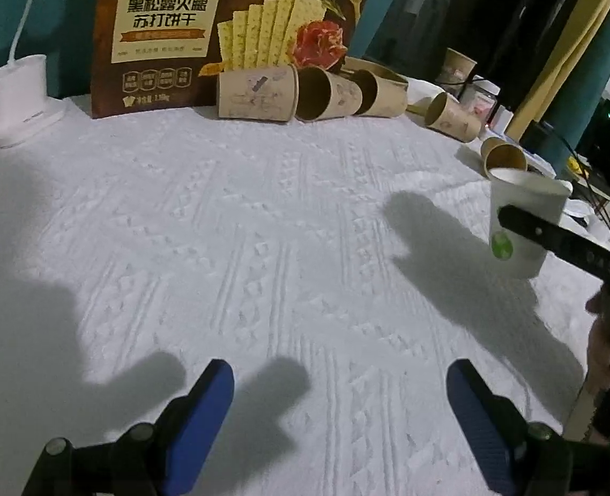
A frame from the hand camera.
Based on this photo, what's the distance between the surface at column 284, row 179 and the surface at column 258, row 446?
221mm
How far into the scene is the surface at column 425, row 460, counting from the camera?
143mm
Tell me the distance between the camera and the surface at column 323, row 257.
235mm
Can you tell me whether the surface at column 258, row 446 or the surface at column 313, row 300 is closer to the camera?
The surface at column 258, row 446
